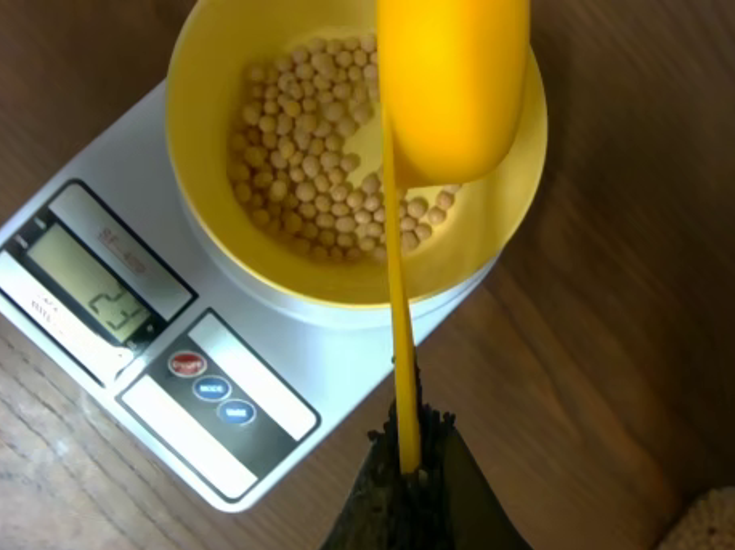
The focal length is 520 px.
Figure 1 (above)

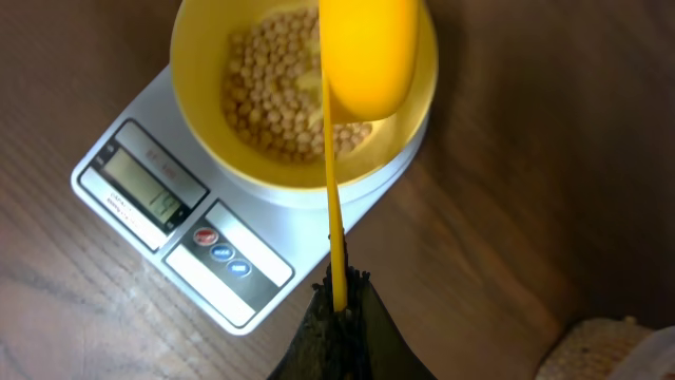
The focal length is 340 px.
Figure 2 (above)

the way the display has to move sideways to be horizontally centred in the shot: right.
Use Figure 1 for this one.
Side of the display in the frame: left.
